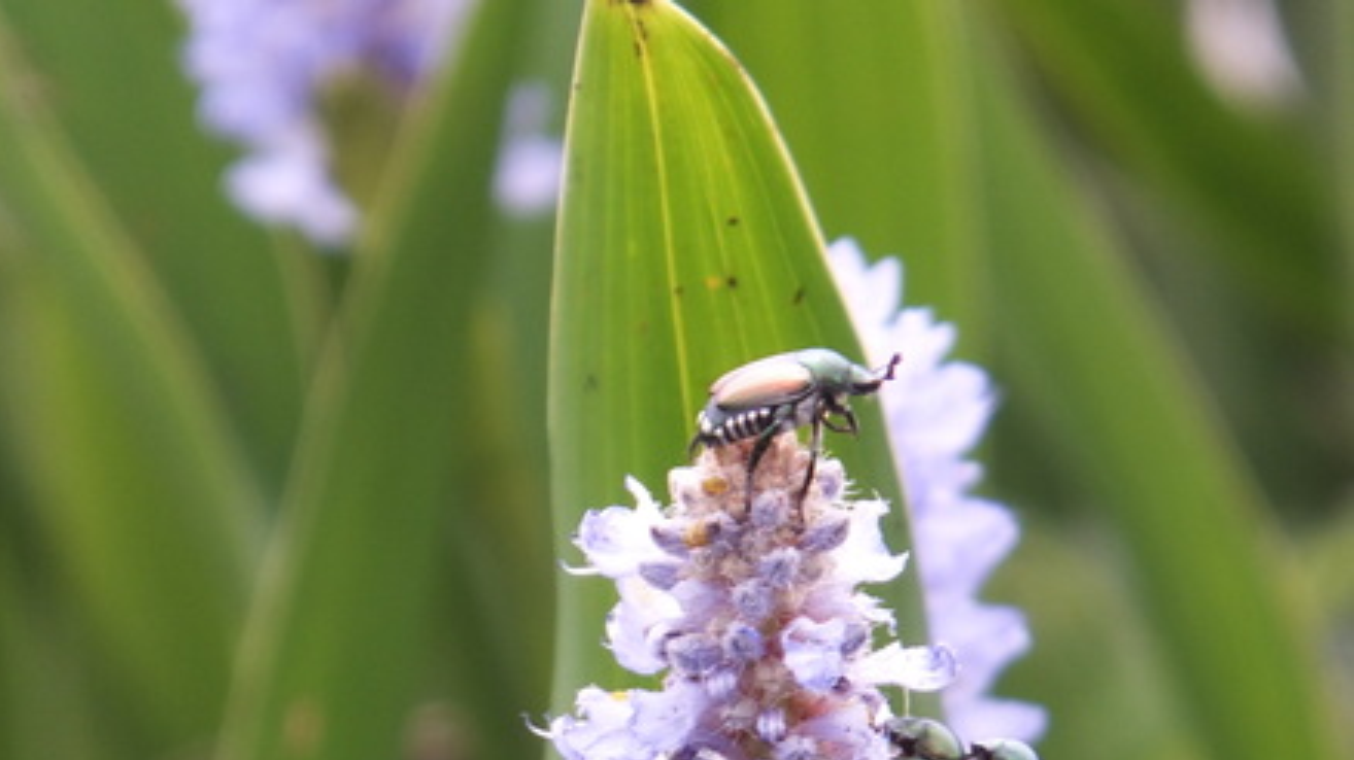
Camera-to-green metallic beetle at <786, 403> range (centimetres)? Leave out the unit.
21.2
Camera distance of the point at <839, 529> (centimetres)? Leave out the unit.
20.9
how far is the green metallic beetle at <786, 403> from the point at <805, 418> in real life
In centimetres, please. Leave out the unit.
0.3
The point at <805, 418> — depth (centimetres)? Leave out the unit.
21.5
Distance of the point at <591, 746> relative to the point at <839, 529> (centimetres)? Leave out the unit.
1.8
